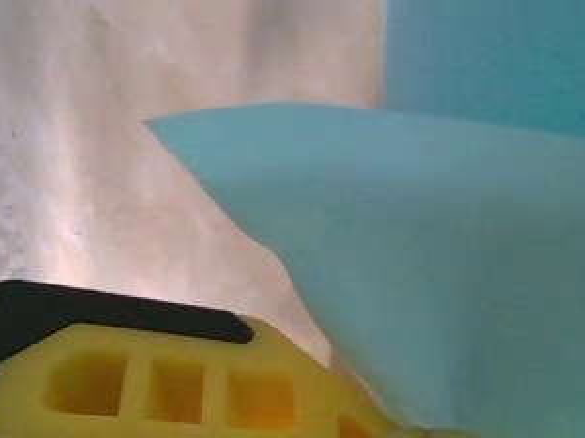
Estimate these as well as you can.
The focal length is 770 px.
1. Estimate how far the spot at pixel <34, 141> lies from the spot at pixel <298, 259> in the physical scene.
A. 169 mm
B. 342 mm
A. 169 mm
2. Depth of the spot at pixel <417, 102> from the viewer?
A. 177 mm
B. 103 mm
B. 103 mm
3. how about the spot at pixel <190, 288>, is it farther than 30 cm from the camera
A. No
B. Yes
A. No
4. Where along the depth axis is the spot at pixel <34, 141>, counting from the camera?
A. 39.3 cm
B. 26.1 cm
B. 26.1 cm
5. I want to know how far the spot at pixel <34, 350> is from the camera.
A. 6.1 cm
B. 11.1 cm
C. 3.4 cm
B. 11.1 cm
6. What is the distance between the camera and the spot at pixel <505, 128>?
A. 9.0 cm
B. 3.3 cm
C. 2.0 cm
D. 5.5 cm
A. 9.0 cm
